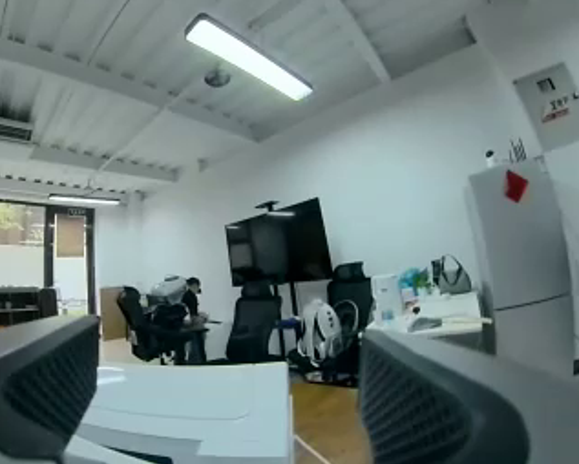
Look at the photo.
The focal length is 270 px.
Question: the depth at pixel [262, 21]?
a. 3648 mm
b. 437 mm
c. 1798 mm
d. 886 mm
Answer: c.

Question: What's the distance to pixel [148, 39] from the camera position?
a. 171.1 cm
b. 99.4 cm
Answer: a.

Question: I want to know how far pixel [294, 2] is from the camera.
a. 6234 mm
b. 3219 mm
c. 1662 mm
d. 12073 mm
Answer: c.

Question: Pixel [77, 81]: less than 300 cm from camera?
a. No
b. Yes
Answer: b.

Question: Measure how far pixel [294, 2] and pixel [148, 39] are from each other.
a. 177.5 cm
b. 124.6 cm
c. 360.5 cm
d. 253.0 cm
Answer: b.

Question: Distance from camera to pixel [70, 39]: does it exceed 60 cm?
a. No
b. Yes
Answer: b.

